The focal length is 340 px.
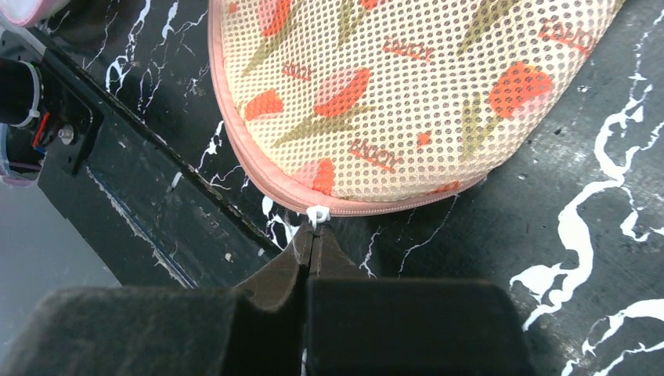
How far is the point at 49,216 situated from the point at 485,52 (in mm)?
415

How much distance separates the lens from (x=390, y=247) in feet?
0.626

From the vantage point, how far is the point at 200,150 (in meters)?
0.253

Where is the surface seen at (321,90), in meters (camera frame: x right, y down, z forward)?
(-0.005, -0.046, 0.155)

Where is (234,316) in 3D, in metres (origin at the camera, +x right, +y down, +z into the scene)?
(-0.010, 0.013, 0.036)

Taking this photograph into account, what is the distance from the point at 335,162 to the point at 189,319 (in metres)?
0.116

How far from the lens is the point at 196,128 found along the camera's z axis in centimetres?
25.4

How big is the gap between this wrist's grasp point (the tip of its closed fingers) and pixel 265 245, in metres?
0.092

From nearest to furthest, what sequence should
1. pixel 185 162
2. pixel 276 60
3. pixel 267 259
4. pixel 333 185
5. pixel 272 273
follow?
pixel 272 273 → pixel 333 185 → pixel 276 60 → pixel 267 259 → pixel 185 162

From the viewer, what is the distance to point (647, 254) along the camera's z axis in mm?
143

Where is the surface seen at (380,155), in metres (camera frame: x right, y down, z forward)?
(0.019, -0.014, 0.137)

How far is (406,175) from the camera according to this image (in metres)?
0.132

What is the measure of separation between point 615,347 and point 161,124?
31.4 centimetres

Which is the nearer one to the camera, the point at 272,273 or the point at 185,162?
the point at 272,273

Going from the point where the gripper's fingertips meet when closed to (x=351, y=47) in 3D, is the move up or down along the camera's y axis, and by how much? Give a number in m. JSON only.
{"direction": "up", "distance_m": 0.082}

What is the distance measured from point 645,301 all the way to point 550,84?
0.104m

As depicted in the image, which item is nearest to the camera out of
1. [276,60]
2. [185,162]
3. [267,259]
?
[276,60]

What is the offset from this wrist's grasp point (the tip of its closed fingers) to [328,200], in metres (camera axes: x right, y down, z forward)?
(0.006, -0.014, -0.007)

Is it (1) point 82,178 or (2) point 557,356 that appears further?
(1) point 82,178

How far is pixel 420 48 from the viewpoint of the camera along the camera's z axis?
0.138 m

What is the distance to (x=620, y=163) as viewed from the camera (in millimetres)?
147

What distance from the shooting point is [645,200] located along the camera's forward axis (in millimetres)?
143

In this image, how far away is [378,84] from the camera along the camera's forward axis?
5.60 inches

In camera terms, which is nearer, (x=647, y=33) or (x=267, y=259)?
(x=647, y=33)

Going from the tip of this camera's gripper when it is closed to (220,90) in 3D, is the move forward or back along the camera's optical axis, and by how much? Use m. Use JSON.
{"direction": "forward", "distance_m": 0.030}

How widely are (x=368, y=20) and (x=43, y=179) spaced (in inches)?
14.83

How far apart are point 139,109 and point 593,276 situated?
12.86 inches
